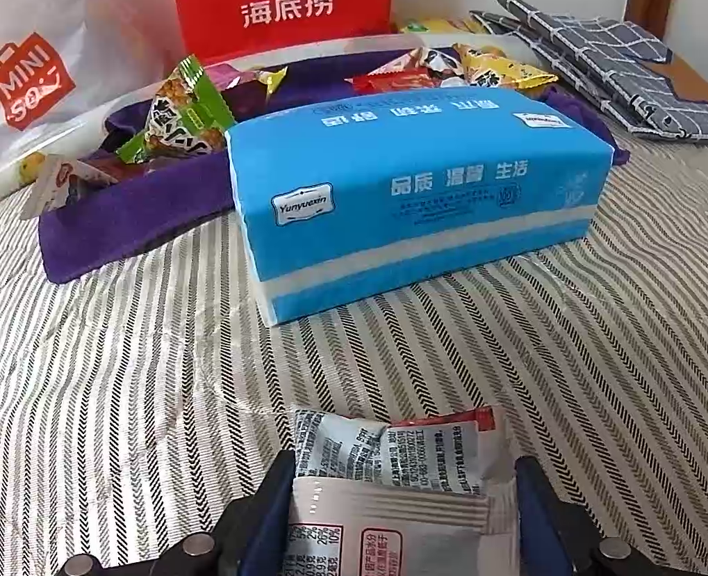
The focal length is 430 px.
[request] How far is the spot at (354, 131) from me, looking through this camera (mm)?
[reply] Around 154 mm
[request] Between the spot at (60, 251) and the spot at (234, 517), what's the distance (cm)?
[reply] Around 20 cm
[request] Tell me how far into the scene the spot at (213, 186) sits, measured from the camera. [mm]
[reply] Around 216 mm
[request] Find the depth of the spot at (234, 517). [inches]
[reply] Around 3 in
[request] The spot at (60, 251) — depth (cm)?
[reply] Around 20 cm
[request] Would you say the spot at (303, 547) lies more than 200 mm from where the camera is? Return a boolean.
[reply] False
